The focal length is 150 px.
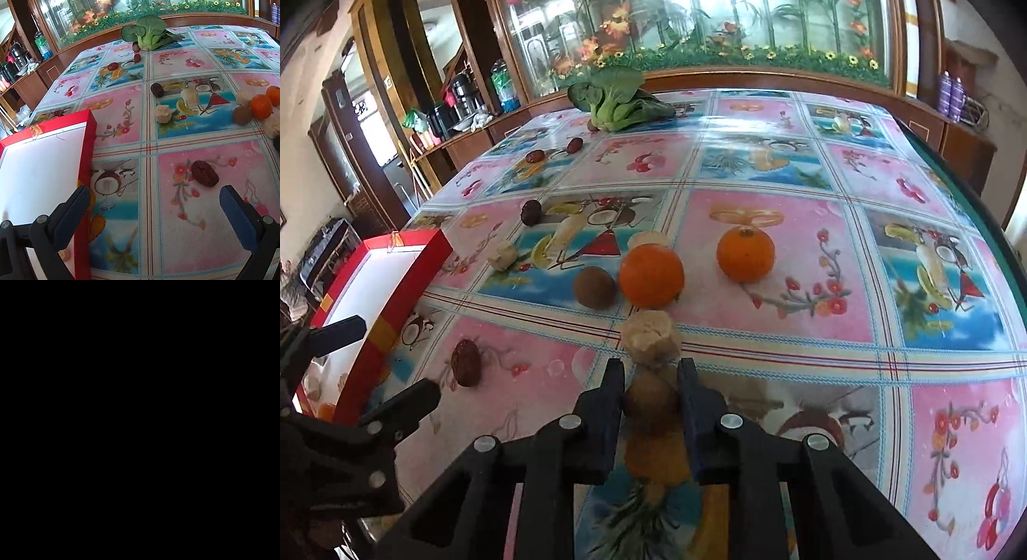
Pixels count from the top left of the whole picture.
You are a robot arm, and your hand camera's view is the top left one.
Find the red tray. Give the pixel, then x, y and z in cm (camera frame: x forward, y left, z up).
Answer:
(86,138), at (18.2, 6.6, 0.2)

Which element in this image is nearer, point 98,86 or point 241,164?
point 241,164

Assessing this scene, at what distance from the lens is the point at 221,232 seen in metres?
0.102

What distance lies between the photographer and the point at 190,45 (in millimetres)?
345

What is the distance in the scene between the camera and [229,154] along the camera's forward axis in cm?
14.5

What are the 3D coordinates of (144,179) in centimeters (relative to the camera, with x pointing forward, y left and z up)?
(15.7, -0.4, -4.1)

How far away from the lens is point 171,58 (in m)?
0.312

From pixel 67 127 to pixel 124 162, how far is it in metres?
0.125

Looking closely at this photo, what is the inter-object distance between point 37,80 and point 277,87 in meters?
1.588

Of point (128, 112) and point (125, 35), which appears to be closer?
point (128, 112)

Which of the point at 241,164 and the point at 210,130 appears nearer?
the point at 241,164

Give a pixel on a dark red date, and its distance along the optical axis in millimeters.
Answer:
[204, 177], 131 millimeters

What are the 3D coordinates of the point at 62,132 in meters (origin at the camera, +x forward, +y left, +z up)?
(0.234, 0.130, 0.014)

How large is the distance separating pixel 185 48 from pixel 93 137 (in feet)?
1.045

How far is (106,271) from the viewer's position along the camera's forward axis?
0.342 ft

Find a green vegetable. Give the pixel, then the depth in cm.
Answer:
[149, 32], 33.1 cm

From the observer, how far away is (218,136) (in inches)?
6.39

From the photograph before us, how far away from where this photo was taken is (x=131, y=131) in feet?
0.668

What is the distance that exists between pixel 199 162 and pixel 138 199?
70mm

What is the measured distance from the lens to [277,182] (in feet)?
0.351
